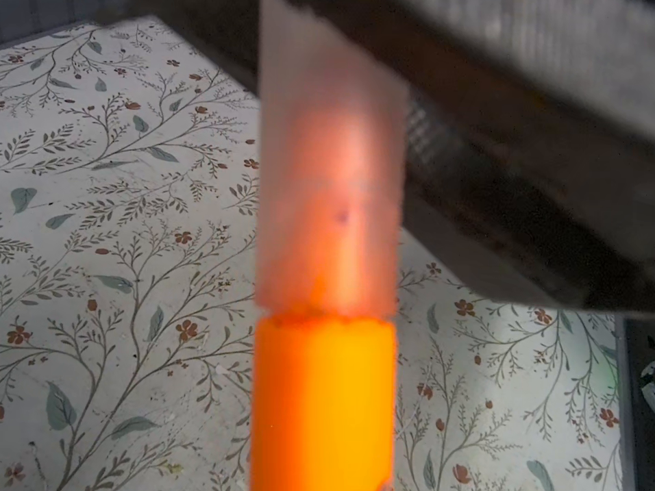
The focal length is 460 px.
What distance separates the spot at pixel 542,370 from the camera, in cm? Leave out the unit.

38

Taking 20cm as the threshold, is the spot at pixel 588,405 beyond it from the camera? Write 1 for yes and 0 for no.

1

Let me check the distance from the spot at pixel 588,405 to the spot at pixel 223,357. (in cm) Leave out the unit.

29

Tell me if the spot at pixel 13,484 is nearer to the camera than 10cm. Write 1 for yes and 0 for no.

0

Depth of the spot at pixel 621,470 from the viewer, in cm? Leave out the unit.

34

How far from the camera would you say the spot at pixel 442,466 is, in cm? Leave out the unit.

30

